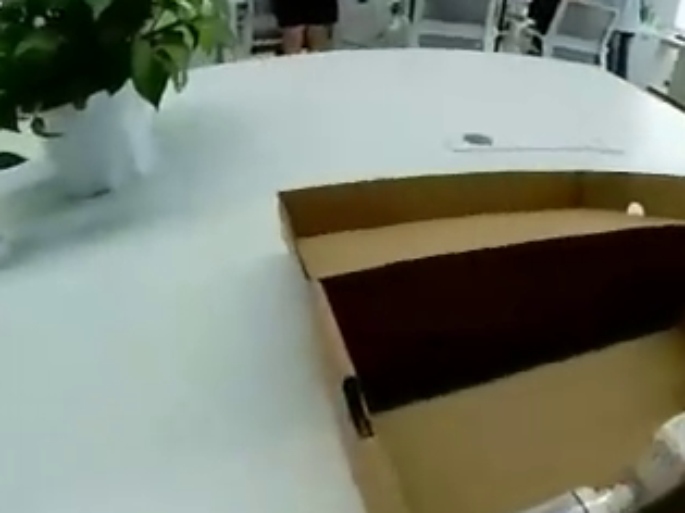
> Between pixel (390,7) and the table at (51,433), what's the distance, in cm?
Straight line: 330.1 centimetres.
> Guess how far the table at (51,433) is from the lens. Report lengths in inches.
About 10.2 inches.
